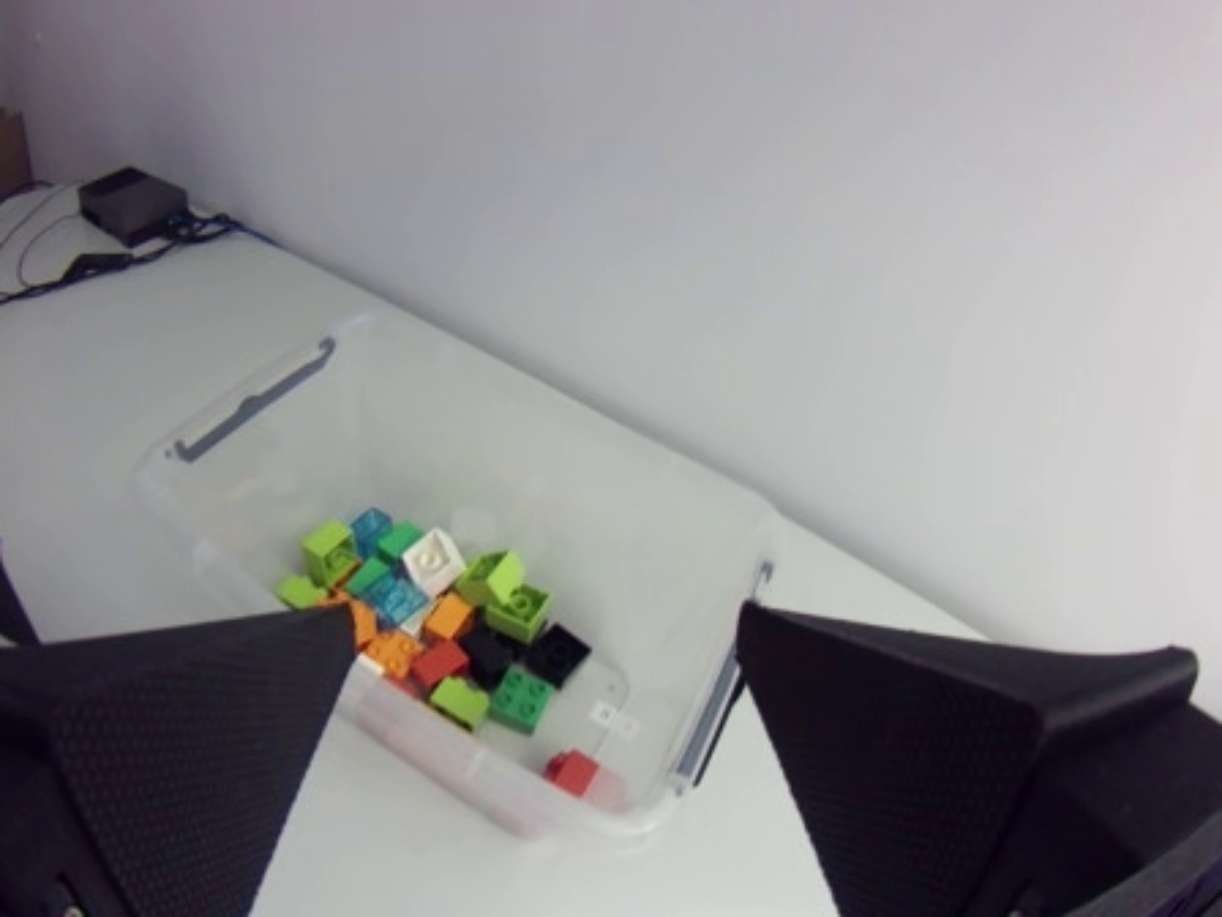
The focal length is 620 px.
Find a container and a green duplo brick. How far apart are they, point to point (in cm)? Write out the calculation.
Container: at (388, 421), depth ≈ 39.2 cm
Green duplo brick: at (489, 577), depth ≈ 37.2 cm
Gap in the image plane ≈ 11.8 cm
Depth gap = 39.2 − 37.2 = 2.0 cm
Total distance = √(gap in the image plane² + depth gap²) = √(11.8² + 2.0²) = 12.0 cm
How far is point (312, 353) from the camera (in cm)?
33.9
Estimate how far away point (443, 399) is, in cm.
36.2
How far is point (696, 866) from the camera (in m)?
0.319
